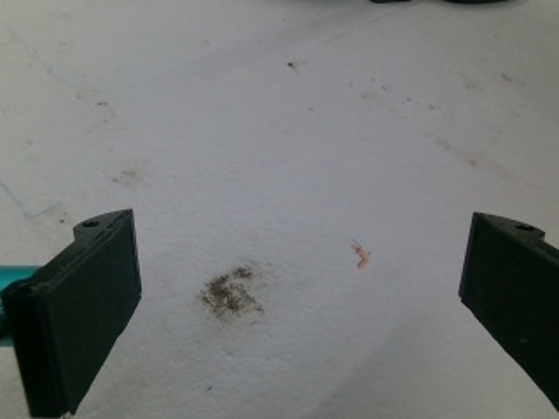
**Question:** Next: pixel 262,67 or pixel 533,262, which is closer to the camera? Reply in plain English.
**Answer:** Looks like pixel 533,262.

**Question:** Which of these is closer to the viewer: pixel 224,257 or pixel 414,199? Reply in plain English.
**Answer:** Pixel 224,257 is closer.

**Question:** Is pixel 545,100 farther from the camera than pixel 531,400? Answer yes or no.
**Answer:** Yes.

